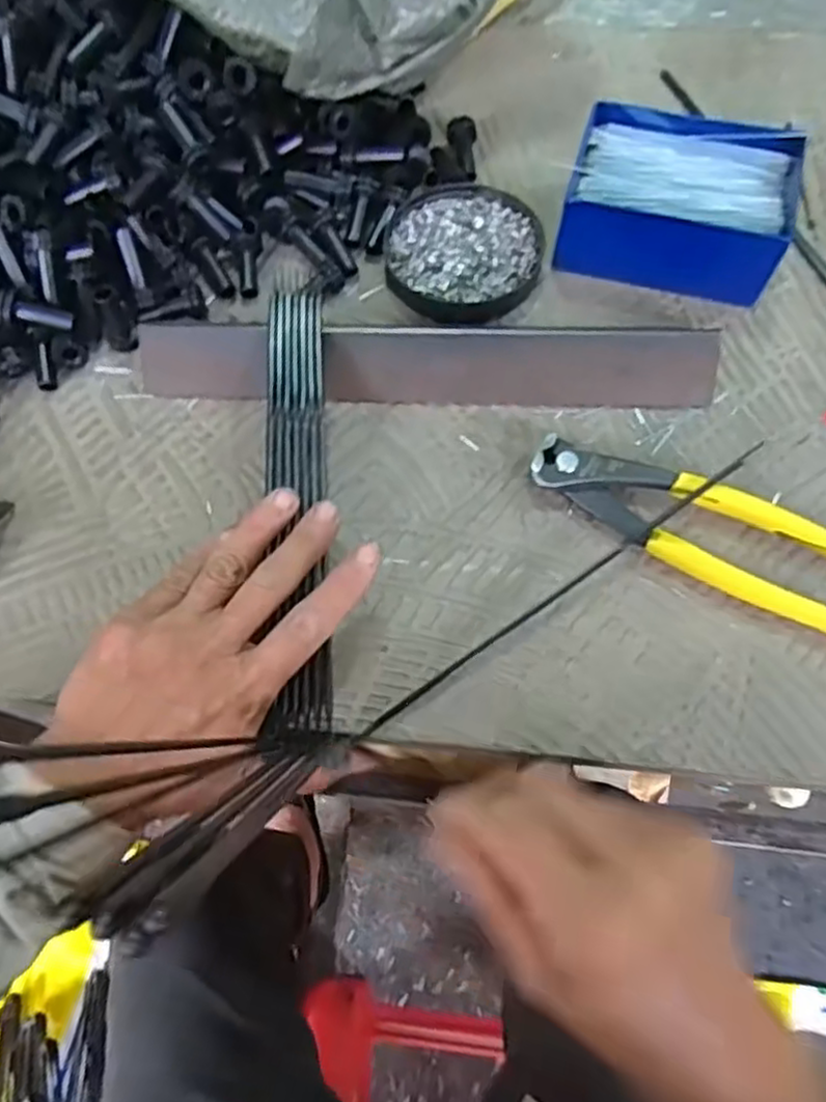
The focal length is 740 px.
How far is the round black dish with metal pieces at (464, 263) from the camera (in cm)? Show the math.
Endpoints: (382, 255), (543, 254)
True size ≈ 8.8 cm
Size in pixels = √((543 − 382)² + (255 − 254)²) = 161 px
Depth = focal length × true size ÷ size in pixels = 740 × 8.8 ÷ 161 = 40.4 cm
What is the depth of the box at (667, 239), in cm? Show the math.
Endpoints: (570, 178), (795, 223)
True size ≈ 12.0 cm
Size in pixels = √((795 − 570)² + (223 − 178)²) = 229 px
Depth = focal length × true size ÷ size in pixels = 740 × 12.0 ÷ 229 = 38.8 cm
